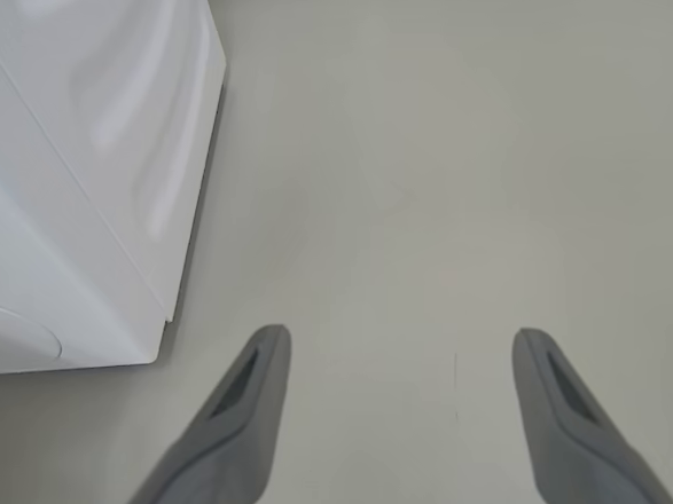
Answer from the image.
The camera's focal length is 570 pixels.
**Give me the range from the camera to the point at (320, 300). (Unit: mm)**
468

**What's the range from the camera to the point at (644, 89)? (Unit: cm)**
57

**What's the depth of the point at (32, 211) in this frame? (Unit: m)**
0.30

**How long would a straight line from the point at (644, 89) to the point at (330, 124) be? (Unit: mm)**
335

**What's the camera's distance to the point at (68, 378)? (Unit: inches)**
18

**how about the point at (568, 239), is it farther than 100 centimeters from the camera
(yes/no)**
No

